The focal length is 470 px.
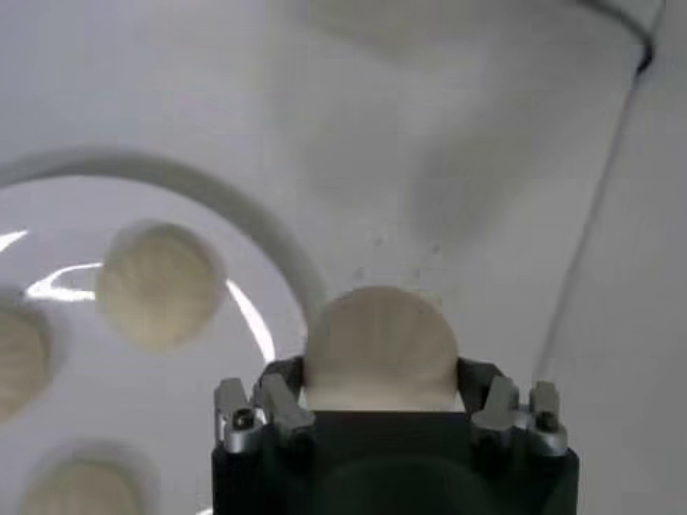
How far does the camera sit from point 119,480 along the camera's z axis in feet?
1.29

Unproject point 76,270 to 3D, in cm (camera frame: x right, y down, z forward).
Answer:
(-21.3, 1.1, 37.4)

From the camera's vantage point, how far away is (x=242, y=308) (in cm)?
40.4

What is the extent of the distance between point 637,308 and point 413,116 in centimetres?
25.6

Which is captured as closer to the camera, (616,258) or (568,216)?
(616,258)

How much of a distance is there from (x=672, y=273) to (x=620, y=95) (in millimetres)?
246

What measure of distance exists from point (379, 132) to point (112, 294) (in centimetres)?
27.2

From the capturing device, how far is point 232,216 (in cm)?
40.6

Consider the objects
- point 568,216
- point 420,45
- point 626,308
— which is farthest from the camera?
point 568,216

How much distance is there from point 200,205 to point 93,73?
5.19 inches

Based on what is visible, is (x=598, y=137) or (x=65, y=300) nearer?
(x=65, y=300)

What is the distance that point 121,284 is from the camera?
0.38 meters

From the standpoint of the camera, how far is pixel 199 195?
1.309ft

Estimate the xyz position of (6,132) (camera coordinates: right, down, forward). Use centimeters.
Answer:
(-26.0, -9.6, 36.4)

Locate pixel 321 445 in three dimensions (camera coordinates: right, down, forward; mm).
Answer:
(-7, 60, 148)

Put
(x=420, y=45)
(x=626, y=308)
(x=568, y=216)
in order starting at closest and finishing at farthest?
(x=626, y=308), (x=420, y=45), (x=568, y=216)

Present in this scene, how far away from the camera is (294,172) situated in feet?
1.37

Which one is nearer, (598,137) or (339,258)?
(339,258)

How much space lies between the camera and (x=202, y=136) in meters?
0.40

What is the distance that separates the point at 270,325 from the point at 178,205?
0.13 meters

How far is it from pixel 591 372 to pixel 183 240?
13.90 inches

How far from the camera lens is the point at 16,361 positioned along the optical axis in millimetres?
369

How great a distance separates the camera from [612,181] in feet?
1.48
